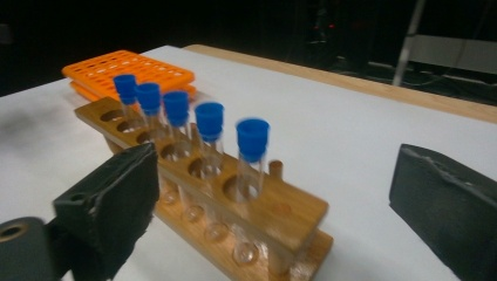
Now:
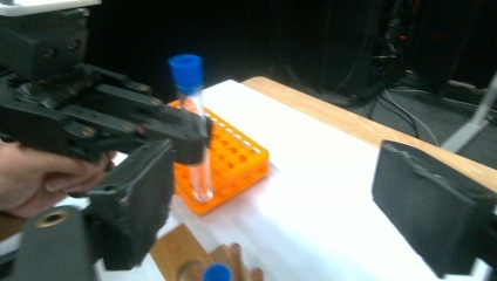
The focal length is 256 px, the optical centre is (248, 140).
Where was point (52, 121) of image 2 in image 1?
out of view
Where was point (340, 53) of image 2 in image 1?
[276, 38]
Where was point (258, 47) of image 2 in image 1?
[200, 37]
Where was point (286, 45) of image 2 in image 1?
[227, 34]
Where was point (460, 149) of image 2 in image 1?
hidden
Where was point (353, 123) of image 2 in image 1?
[275, 66]
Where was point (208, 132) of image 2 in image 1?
moved
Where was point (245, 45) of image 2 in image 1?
[186, 34]
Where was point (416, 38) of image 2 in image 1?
[342, 25]
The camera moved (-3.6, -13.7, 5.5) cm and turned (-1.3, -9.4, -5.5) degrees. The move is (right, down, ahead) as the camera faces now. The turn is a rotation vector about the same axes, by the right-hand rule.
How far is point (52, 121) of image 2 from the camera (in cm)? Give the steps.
In image 1: out of view, so can't triangulate
Depth: about 14.1 cm
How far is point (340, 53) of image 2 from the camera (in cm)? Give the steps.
In image 1: (276, 38)
Lens distortion: small
Corrected for the turn = (276, 38) rotated by (1.3, 9.4, 5.5) degrees = (331, 33)
Disparity in y = 33 - 53 = -20 px
Pixels from centre = 33 - 140 = -107 px
Depth = (focal length * move down - pixels from centre * move ahead) / disparity = (256 * (-13.7) - (-107) * 5.5) / (-20) = (-3507.2 - (-588.5)) / (-20) = -2918.7 / (-20) = 145.9 cm
